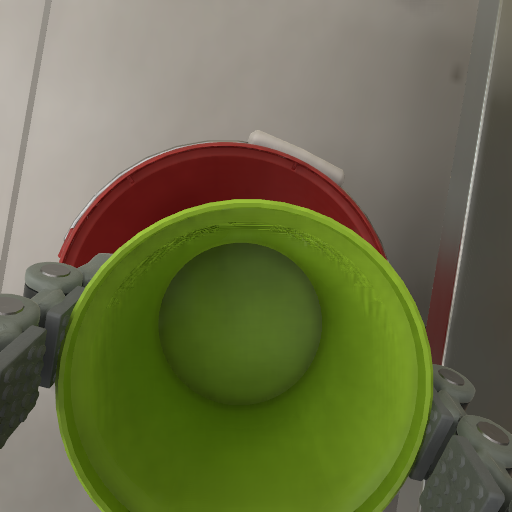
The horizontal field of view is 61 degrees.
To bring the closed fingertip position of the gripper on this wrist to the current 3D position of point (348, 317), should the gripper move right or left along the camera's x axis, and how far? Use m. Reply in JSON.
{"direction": "right", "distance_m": 0.037}

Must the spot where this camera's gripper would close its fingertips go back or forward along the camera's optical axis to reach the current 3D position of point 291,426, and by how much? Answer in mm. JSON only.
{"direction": "forward", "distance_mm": 24}

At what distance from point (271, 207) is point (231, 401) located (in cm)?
12.1

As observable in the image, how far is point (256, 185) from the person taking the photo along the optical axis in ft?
1.43

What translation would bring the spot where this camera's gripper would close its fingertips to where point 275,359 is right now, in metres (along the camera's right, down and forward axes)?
(0.011, 0.022, 0.053)

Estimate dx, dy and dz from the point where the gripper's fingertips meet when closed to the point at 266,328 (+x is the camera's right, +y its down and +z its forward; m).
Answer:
(0.007, 0.008, 0.052)

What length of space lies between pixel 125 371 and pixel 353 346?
82mm

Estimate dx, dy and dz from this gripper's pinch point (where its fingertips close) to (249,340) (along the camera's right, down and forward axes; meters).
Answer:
(-0.001, 0.013, 0.052)

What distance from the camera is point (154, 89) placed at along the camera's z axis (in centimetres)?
60.4

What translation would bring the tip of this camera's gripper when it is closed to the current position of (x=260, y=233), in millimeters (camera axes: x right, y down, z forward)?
(3, -34, 4)

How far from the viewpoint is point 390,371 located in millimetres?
130

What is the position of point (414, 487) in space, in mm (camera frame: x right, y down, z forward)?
(140, 205, 384)

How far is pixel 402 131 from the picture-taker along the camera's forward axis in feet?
2.06

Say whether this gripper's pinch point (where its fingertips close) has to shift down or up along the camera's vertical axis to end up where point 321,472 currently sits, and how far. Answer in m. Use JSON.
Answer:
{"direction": "down", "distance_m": 0.043}

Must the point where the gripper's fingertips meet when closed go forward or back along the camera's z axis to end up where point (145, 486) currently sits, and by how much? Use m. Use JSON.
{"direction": "back", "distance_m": 0.023}

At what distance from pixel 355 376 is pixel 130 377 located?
0.08 m

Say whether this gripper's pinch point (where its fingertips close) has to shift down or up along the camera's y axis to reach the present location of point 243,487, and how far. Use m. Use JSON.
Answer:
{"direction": "down", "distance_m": 0.050}

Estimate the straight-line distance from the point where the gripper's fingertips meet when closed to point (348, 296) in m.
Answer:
0.04

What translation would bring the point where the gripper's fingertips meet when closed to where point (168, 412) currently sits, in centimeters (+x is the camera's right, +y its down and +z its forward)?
(-3.2, 3.5, 2.0)

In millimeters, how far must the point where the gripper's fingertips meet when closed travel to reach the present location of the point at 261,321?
52
